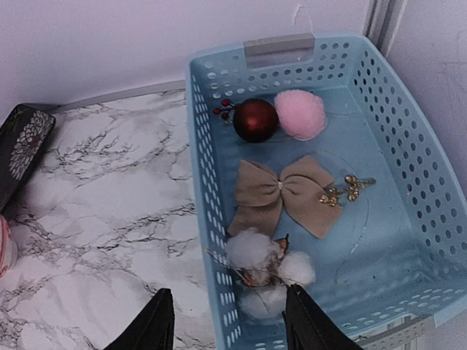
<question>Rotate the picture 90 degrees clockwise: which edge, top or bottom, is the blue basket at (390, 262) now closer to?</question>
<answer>bottom</answer>
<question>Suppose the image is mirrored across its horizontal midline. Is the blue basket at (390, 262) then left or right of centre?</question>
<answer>right</answer>
